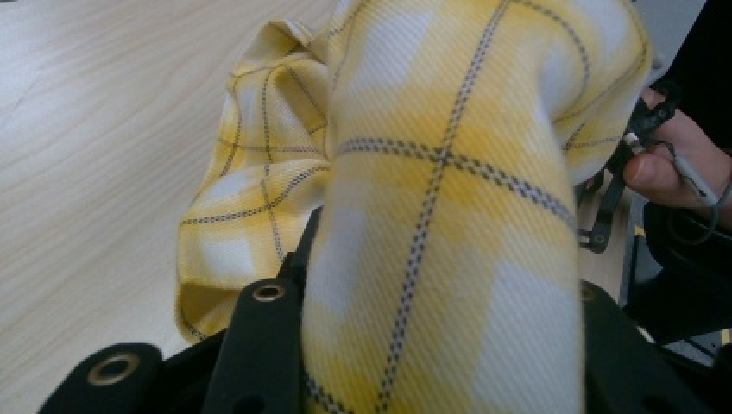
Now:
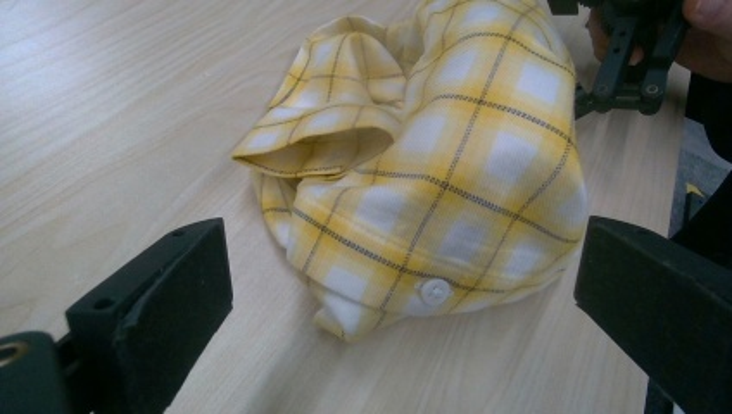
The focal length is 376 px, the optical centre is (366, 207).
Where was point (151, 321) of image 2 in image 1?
on the gripper
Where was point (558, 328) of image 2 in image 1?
out of view
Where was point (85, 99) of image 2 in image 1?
[78, 229]
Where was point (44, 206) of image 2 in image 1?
[35, 358]
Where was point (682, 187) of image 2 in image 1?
[632, 229]
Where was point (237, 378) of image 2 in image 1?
out of view
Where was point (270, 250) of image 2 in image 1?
hidden
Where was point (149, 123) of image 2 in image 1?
[141, 255]
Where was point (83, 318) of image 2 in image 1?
on the gripper
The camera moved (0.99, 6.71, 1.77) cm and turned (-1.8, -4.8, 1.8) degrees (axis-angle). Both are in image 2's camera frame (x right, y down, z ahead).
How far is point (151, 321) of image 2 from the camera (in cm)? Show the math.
Match in image 1: it moves with the camera, so can't triangulate
Estimated depth ≈ 6.3 cm
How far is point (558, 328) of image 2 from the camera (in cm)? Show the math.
Match in image 1: out of view, so can't triangulate
Estimated depth ≈ 18.0 cm
